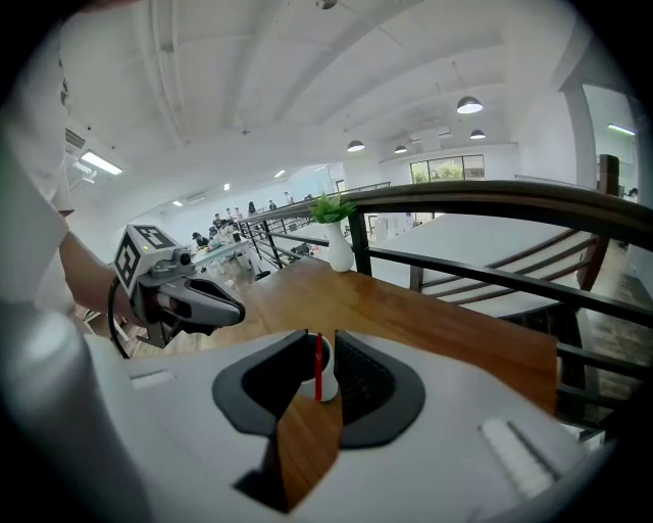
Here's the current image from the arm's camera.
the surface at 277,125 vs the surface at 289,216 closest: The surface at 289,216
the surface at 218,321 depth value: 0.15 m
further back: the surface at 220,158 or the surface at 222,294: The surface at 220,158
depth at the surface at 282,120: 3.62 m
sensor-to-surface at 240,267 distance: 3.58 m
